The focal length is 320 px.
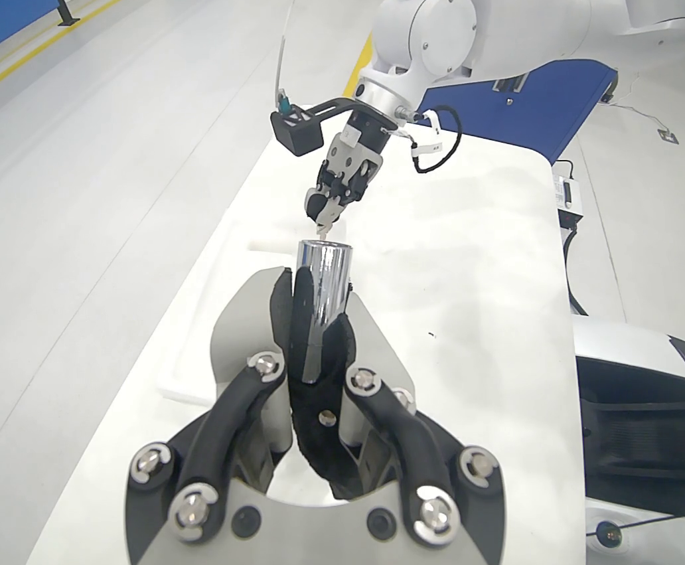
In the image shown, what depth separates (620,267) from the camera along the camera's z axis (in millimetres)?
1399

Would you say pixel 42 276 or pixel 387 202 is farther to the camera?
pixel 42 276

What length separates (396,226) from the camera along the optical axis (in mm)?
587

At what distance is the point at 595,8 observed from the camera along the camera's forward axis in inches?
13.24

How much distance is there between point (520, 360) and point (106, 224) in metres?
1.579

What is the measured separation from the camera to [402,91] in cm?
35.8

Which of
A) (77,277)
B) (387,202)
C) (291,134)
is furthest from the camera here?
(77,277)

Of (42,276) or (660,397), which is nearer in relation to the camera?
(660,397)

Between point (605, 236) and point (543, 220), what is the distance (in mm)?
1196

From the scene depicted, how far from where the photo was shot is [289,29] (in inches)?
95.23

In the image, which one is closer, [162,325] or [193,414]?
[193,414]

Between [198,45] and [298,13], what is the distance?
3.000 ft

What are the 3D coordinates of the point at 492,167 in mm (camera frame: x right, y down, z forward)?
(315, -242, 699)

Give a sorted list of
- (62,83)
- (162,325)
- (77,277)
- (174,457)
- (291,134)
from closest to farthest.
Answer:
1. (174,457)
2. (291,134)
3. (162,325)
4. (77,277)
5. (62,83)

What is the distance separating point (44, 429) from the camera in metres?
0.857

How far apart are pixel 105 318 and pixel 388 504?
134.1 centimetres

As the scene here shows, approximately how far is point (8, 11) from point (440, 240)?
3485 mm

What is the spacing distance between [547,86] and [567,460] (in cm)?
120.9

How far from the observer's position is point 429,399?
421 millimetres

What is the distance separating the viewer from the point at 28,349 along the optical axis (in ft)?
3.221

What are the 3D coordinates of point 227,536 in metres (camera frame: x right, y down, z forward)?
(-0.021, 0.047, 0.053)

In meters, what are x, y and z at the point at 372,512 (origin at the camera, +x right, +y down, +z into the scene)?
(0.006, 0.045, 0.060)

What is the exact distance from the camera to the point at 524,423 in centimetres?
41.4
